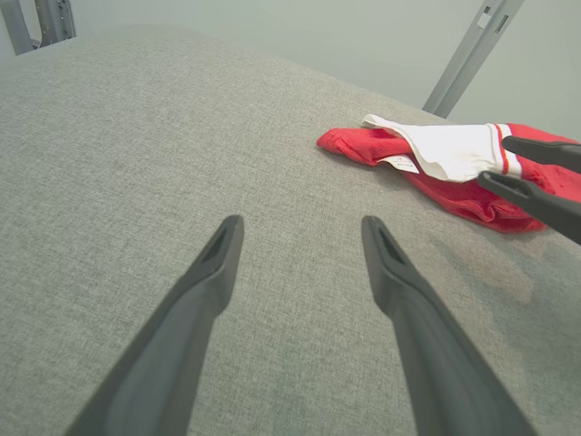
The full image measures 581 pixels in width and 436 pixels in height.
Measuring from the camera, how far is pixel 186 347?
2.58 inches

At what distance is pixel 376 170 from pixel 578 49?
67.8cm

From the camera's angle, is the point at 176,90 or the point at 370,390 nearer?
the point at 370,390

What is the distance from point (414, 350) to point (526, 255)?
23.0 cm

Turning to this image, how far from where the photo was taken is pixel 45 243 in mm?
156

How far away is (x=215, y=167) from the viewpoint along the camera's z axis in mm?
215

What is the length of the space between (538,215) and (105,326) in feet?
0.771

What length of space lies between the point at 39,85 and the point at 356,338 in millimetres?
315

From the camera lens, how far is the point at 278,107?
0.292 m

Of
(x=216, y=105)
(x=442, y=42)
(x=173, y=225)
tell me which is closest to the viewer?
(x=173, y=225)

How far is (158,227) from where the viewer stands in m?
0.176

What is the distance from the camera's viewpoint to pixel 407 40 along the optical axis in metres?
0.623

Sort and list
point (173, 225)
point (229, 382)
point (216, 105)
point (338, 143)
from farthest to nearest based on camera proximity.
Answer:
1. point (216, 105)
2. point (338, 143)
3. point (173, 225)
4. point (229, 382)

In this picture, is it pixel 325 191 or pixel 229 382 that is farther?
pixel 325 191

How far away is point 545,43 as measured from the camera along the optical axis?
1.876 ft

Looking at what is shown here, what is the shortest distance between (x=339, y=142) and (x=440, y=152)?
0.082 metres

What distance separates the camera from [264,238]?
0.187m

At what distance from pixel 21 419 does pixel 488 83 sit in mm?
871

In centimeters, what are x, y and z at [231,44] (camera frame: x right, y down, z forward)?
(-8.1, -24.0, 39.7)

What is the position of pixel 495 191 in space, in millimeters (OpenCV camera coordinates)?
(125, -16, 175)

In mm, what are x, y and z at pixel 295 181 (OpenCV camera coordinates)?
(4, -28, 224)

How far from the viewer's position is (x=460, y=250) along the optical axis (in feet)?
0.715
